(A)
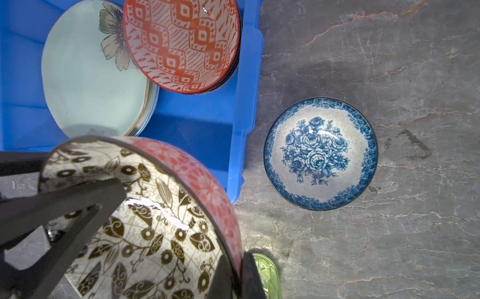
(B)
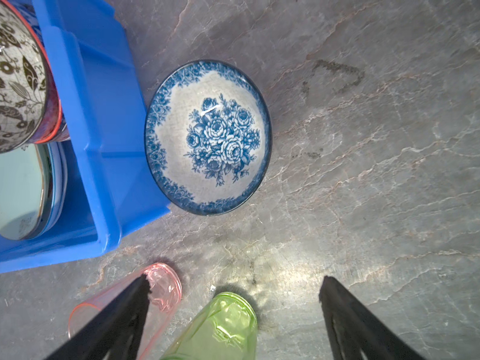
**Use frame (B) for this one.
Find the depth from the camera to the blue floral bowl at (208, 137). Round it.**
Approximately 8 inches.

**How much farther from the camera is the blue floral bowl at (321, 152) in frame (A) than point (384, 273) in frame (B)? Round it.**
3 inches.

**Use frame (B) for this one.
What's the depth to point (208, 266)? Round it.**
Approximately 10 inches.

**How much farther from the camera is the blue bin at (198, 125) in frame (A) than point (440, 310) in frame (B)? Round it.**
5 inches.

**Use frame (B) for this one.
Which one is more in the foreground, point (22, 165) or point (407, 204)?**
Point (407, 204).

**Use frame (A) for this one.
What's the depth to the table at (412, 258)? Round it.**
Approximately 10 inches.

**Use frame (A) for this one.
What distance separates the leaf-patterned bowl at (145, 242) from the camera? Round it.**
Approximately 6 inches.

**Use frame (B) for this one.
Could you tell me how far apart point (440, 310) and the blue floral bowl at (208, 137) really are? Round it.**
Approximately 10 inches.

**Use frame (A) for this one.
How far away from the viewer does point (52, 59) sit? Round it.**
Approximately 12 inches.

